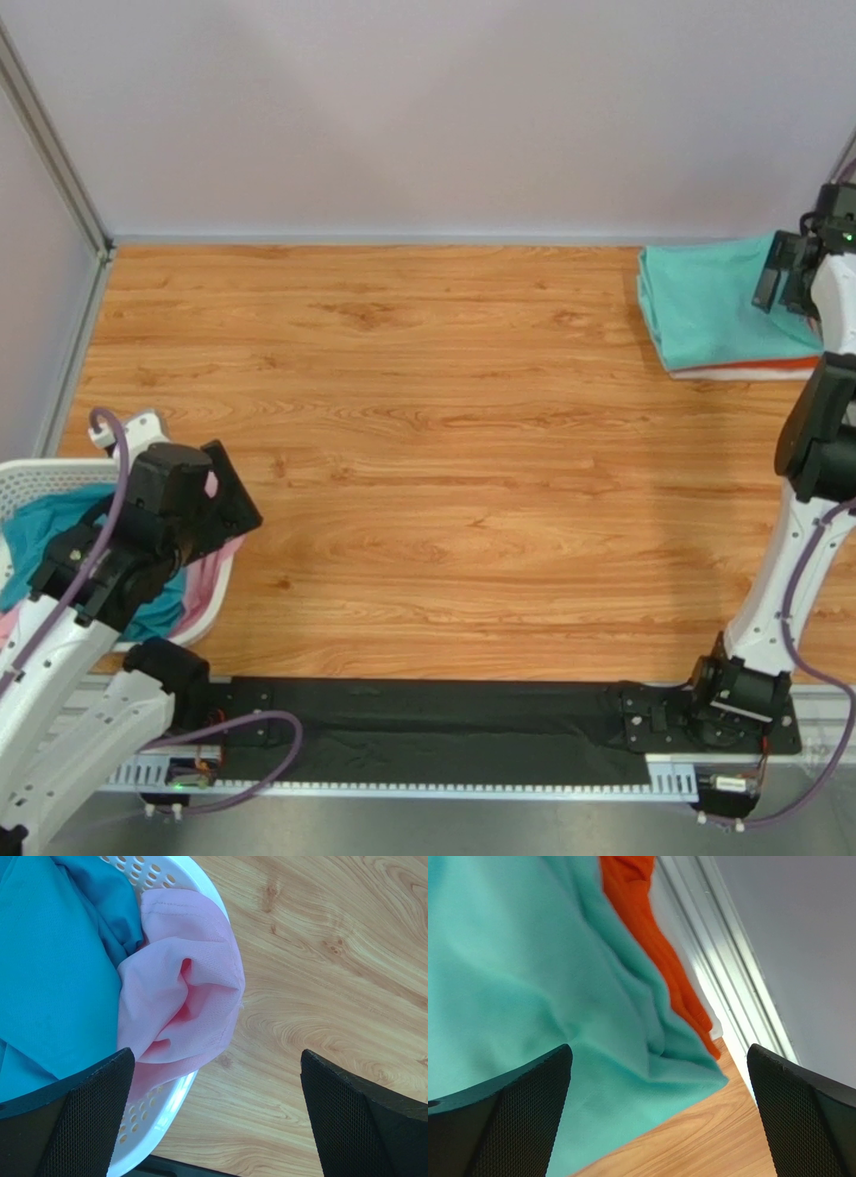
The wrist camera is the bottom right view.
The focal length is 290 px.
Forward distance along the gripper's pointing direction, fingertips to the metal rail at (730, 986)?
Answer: 0.09 meters
